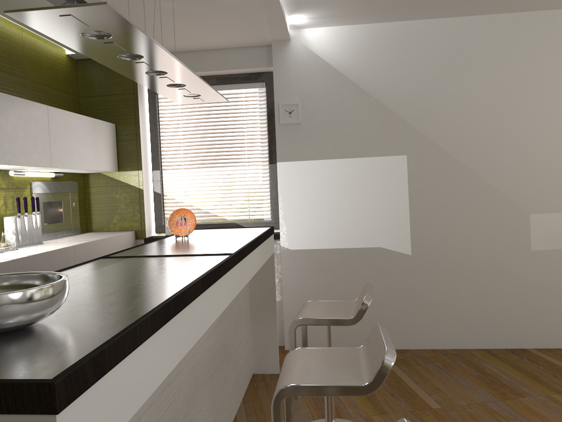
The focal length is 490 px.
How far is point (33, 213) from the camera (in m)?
3.458
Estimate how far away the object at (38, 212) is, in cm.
351.6
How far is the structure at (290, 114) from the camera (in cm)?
414.5
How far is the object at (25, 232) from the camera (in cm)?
341.5
